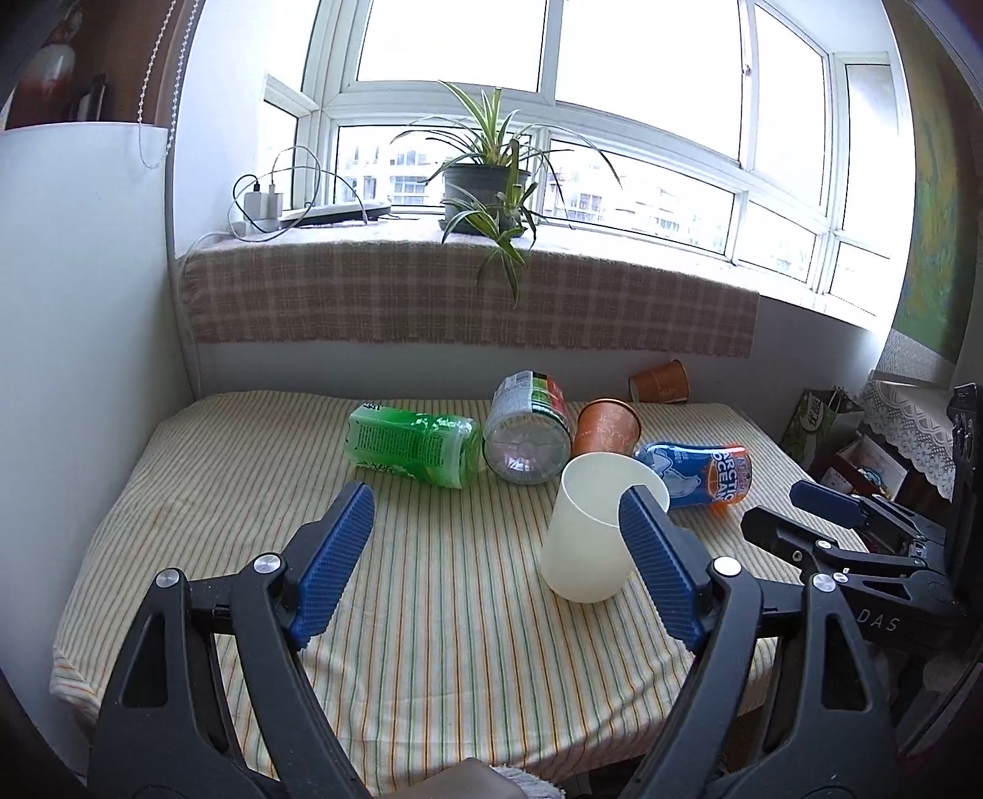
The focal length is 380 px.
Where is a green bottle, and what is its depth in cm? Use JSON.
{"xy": [415, 445], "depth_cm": 31.7}
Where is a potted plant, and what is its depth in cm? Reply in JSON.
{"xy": [489, 157], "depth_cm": 50.2}
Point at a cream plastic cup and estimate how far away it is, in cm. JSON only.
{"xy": [585, 562], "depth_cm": 22.0}
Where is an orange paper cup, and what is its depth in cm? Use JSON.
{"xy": [663, 384], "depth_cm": 53.4}
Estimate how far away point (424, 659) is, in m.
0.193
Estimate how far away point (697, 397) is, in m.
0.602
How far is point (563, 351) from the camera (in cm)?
52.7
